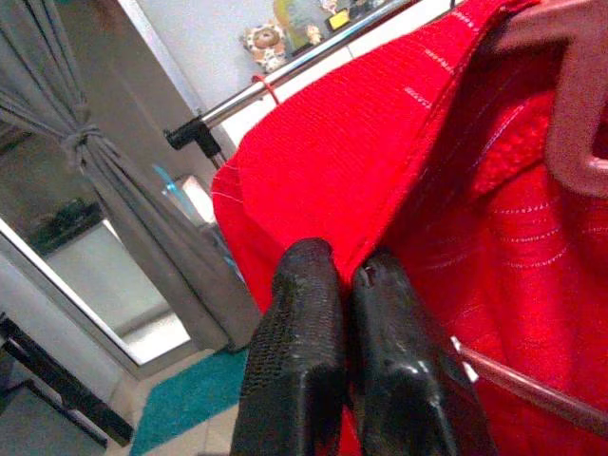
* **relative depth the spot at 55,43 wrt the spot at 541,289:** 92.0 centimeters
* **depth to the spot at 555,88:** 8.3 centimeters
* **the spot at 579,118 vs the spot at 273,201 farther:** the spot at 273,201
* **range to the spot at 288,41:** 100.9 centimeters
